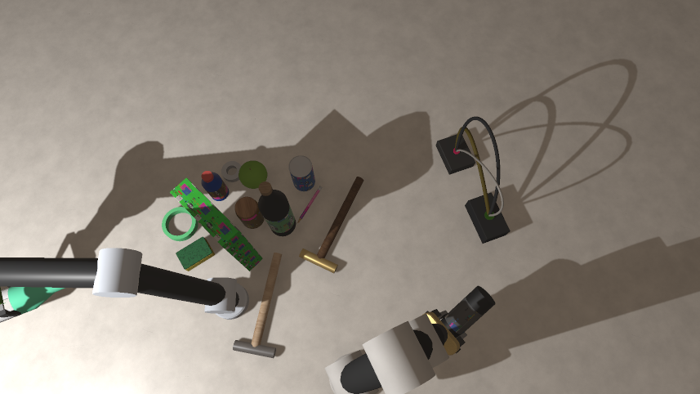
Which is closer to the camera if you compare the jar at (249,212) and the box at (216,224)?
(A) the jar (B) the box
B
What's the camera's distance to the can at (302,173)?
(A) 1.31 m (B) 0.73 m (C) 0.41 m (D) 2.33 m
A
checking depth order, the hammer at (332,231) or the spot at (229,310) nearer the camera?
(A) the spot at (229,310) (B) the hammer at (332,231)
A
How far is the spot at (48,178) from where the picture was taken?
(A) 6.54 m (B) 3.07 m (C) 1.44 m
C
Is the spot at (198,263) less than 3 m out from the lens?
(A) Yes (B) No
A
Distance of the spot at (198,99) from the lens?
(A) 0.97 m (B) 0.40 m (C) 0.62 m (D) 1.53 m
D
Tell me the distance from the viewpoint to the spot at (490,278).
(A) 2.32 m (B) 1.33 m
B
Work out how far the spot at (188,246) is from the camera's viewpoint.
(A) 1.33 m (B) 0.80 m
A
